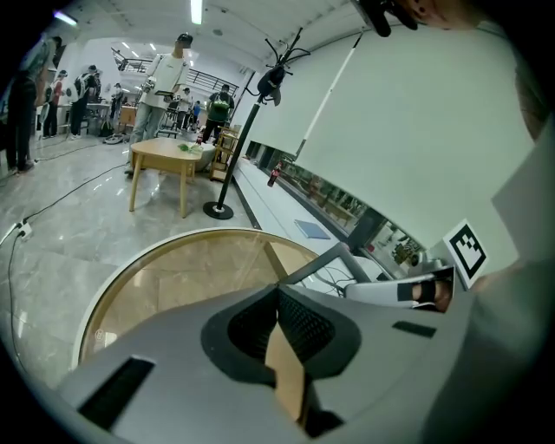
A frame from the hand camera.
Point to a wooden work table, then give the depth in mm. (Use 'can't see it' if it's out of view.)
(166, 156), 576 mm
